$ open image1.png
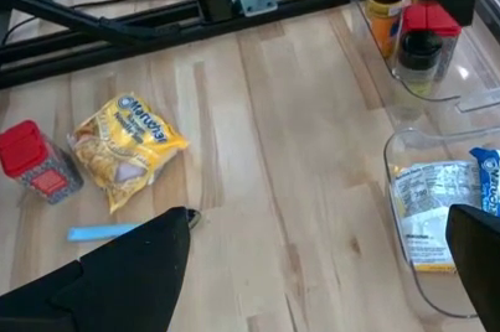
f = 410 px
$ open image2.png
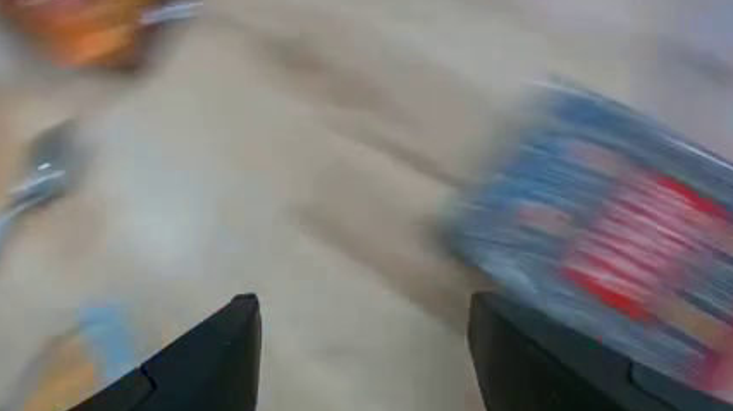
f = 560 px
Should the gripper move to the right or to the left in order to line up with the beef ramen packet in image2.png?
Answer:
right
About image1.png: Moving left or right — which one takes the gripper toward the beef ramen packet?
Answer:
left
